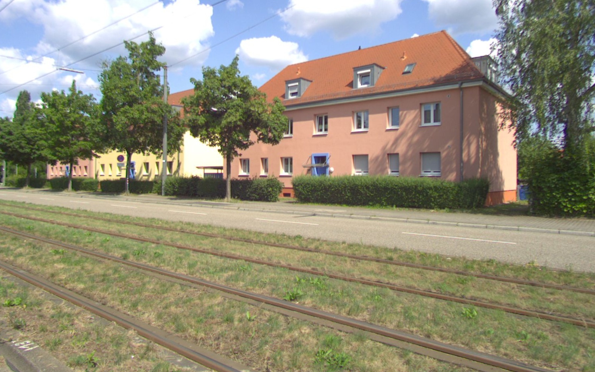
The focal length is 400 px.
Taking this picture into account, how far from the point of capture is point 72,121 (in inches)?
1602

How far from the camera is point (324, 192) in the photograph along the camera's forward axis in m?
23.4

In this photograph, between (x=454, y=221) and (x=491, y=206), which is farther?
(x=491, y=206)

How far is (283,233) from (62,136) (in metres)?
38.4

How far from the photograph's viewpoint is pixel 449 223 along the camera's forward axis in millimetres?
15401

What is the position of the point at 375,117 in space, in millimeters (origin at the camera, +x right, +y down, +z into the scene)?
(4914, -4210, 25741)

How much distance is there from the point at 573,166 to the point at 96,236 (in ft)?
56.4

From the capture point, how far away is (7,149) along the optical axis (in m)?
48.3

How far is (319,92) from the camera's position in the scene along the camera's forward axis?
2946 cm

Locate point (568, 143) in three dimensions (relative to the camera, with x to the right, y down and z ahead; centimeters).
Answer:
(1146, -177, 1793)

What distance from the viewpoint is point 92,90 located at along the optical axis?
3330cm

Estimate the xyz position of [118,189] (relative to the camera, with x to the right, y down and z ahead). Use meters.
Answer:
(-17.47, 0.31, 38.13)

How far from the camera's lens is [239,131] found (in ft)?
83.1

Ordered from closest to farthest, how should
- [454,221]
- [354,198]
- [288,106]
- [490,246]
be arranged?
[490,246] < [454,221] < [354,198] < [288,106]

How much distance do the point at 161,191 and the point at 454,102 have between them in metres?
23.4

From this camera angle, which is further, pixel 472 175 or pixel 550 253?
pixel 472 175

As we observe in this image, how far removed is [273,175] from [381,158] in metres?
6.85

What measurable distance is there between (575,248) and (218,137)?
21.0m

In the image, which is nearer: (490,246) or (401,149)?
(490,246)

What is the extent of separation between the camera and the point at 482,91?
2269 centimetres

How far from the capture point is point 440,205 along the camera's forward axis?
19567 mm

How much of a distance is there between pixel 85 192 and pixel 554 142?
4345 cm

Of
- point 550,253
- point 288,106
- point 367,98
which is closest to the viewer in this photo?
point 550,253
